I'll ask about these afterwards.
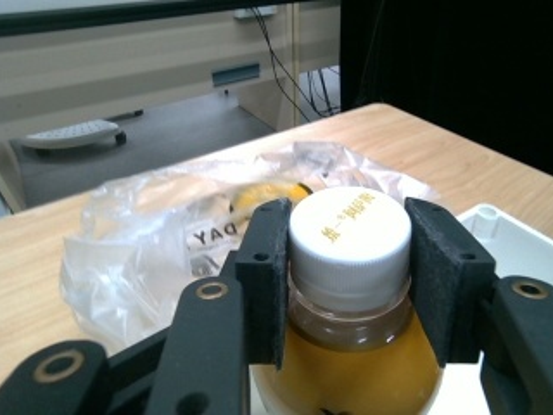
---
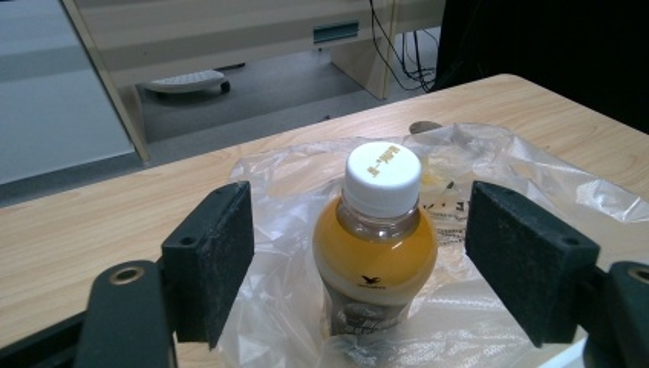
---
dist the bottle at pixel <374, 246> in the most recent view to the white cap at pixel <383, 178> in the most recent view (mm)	31
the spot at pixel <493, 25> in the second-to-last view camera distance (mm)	1237
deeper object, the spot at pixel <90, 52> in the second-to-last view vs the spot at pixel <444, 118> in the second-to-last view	spot at pixel <444, 118> in the second-to-last view
